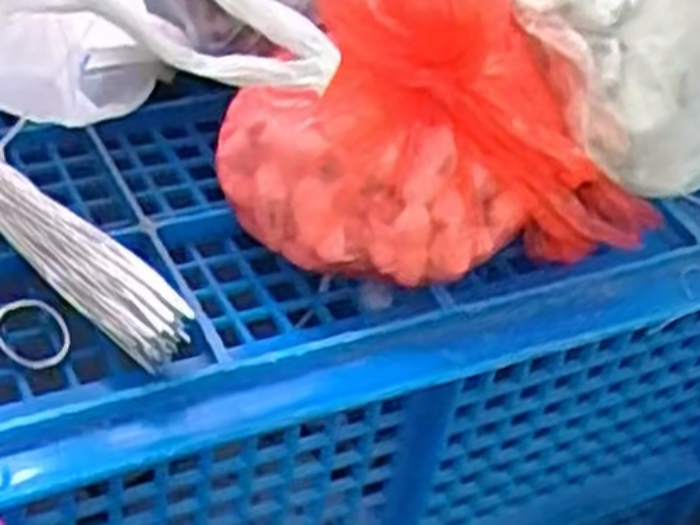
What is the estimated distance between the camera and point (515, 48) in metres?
0.444

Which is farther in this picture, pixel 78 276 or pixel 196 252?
pixel 196 252

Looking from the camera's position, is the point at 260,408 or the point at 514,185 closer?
the point at 260,408

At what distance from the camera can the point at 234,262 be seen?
0.452 metres

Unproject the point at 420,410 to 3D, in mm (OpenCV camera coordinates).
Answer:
(28, 58, 439)

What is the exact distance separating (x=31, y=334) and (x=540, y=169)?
203 millimetres

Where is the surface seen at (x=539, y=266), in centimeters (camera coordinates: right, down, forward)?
(7.5, 0.2, 44.6)

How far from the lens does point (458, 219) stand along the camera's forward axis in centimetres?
41.1

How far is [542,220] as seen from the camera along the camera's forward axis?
43.9 centimetres

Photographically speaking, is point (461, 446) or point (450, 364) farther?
point (461, 446)

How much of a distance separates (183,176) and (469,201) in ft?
0.453

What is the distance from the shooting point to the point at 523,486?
526 millimetres

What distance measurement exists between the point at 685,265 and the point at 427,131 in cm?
13.0

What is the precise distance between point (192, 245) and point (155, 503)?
0.107 metres

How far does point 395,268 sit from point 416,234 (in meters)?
0.015

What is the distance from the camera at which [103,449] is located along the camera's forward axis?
1.172ft

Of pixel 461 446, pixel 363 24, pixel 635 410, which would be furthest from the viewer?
pixel 635 410

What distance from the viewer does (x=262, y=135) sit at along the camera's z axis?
1.327ft

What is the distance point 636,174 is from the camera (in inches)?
18.22

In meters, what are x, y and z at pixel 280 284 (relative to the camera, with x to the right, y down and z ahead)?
(-0.028, 0.009, 0.441)

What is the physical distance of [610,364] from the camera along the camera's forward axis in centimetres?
48.5

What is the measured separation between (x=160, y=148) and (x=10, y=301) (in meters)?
0.128

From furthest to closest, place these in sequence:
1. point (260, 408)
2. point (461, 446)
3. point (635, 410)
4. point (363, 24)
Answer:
point (635, 410), point (461, 446), point (363, 24), point (260, 408)
